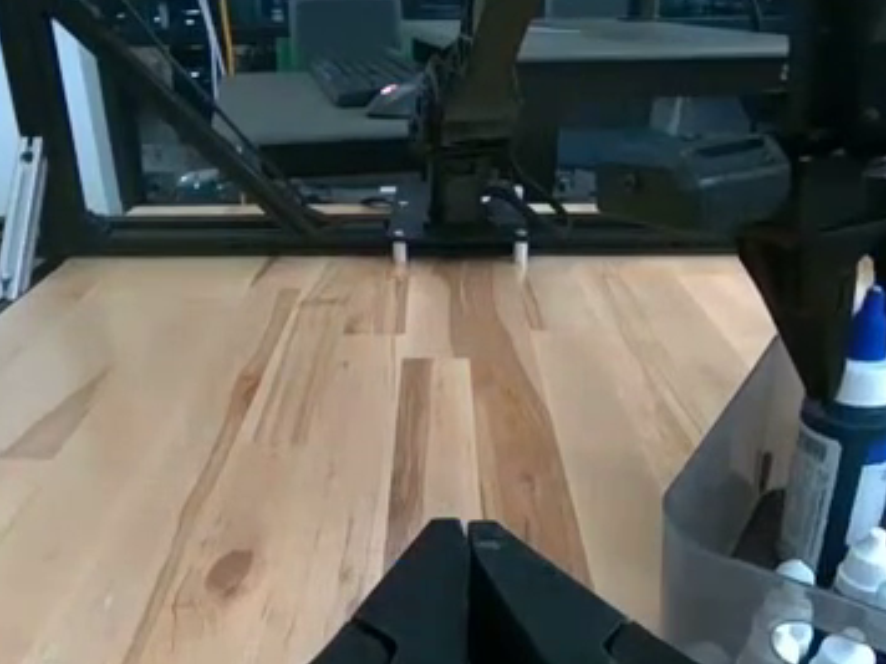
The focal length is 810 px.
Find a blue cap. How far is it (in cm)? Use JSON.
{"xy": [869, 324], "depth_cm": 27.8}
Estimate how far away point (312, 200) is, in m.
0.880
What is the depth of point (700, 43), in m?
1.092
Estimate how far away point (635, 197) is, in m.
0.238
